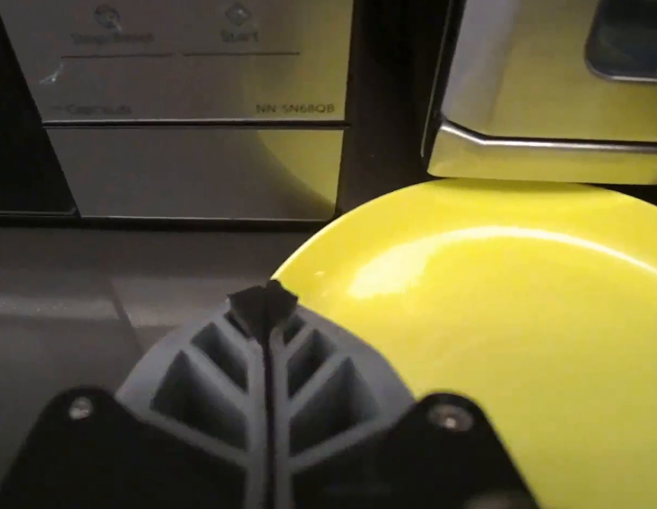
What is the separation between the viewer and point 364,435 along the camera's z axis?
0.260 feet

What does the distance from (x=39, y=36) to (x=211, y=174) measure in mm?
61

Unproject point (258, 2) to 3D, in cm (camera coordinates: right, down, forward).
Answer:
(-1.5, -5.5, 10.9)

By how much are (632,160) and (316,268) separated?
98 mm

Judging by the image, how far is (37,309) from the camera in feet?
0.54

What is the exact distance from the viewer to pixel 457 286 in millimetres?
177

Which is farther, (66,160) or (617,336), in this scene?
(617,336)

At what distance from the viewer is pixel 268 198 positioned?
163mm

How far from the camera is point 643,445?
0.16 meters

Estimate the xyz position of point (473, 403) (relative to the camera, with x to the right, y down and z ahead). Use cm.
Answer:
(2.2, 2.3, 8.4)

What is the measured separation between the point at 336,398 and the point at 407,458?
2.3cm

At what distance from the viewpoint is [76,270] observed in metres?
0.17

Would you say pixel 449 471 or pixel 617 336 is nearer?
pixel 449 471

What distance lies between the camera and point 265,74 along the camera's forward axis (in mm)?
125

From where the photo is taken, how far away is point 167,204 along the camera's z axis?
164 millimetres

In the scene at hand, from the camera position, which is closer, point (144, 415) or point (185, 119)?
point (144, 415)

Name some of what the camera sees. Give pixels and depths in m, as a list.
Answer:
- yellow plate [591, 385]: 0.165 m

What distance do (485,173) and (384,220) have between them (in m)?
0.04
